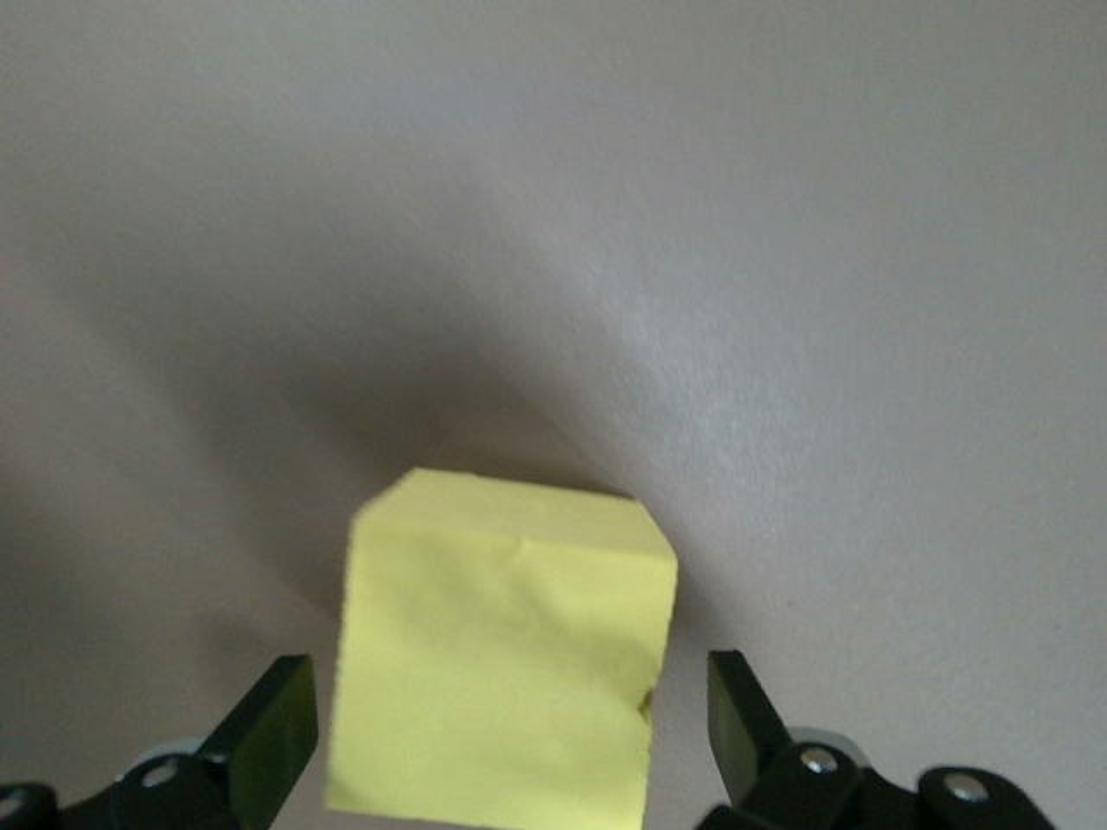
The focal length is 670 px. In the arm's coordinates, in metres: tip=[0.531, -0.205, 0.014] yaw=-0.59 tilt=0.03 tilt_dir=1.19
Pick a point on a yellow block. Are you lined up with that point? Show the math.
Yellow block: pixel (509, 609)
Where the gripper would land: (513, 661)
Error right in the picture ≈ 0.003 m
Error up in the picture ≈ 0.028 m
Picture right, in the arm's axes = (cos(yaw), sin(yaw)) = (cos(-0.59), sin(-0.59)) = (0.831, -0.556)
Picture up, in the arm's axes = (-sin(yaw), cos(yaw)) = (0.556, 0.831)
Move = error right × picture right + error up × picture up = 0.003 × (0.831, -0.556) + 0.028 × (0.556, 0.831) = (0.018, 0.022) m
Goal = tip + move = (0.531, -0.205) + (0.018, 0.022) = (0.549, -0.183) m
Distance to move = √(0.018² + 0.022²) = 0.028 m
Lined up (within 0.02 m)? 0.028 ≥ 0.02, so no
